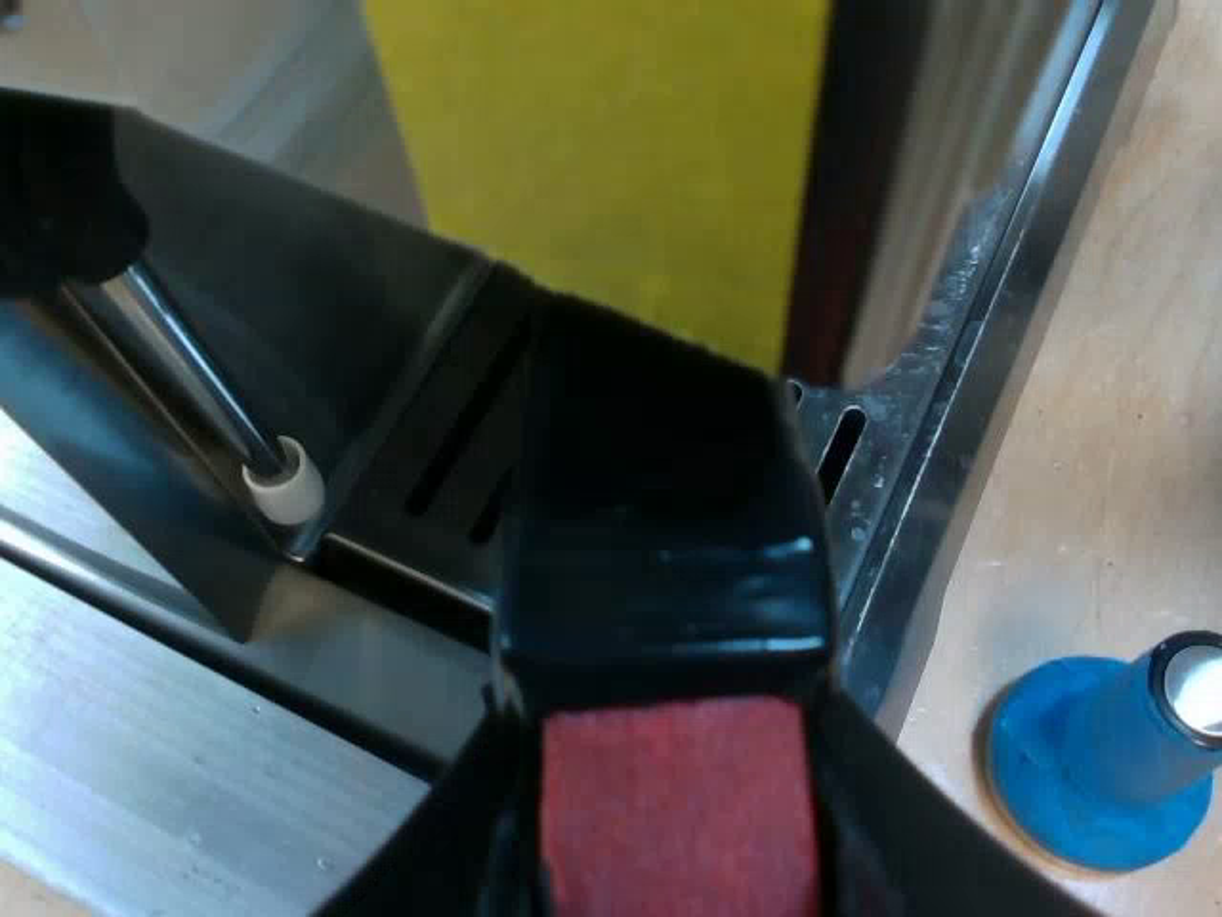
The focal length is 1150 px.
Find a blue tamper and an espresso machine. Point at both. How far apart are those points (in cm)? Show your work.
Blue tamper: pixel (1104, 746), depth: about 24.9 cm
Espresso machine: pixel (264, 373), depth: about 21.9 cm
Offset across the image: about 18.7 cm
Depth offset = 24.9 - 21.9 = 3.0 cm
Distance = sqrt(offset across the image^2 + depth offset^2) = sqrt(18.7^2 + 3.0^2) = 18.9 cm
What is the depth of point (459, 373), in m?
0.27
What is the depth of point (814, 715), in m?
0.10
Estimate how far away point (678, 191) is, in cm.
6.1
